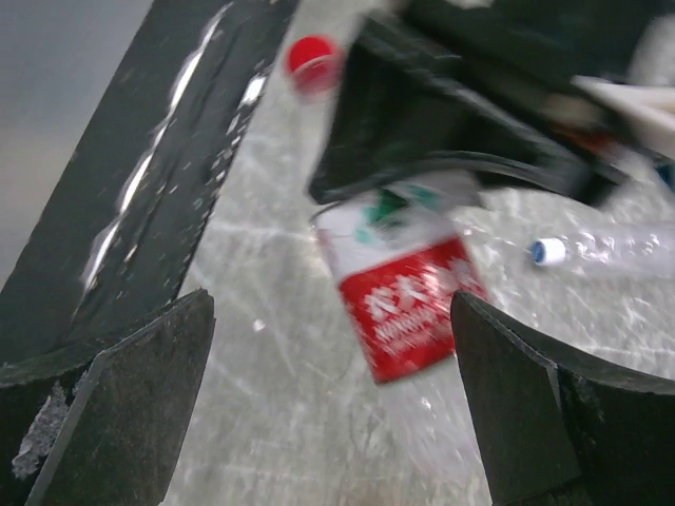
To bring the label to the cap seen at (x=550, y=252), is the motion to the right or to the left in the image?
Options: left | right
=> right
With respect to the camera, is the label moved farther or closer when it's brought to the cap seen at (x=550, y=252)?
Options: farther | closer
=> farther
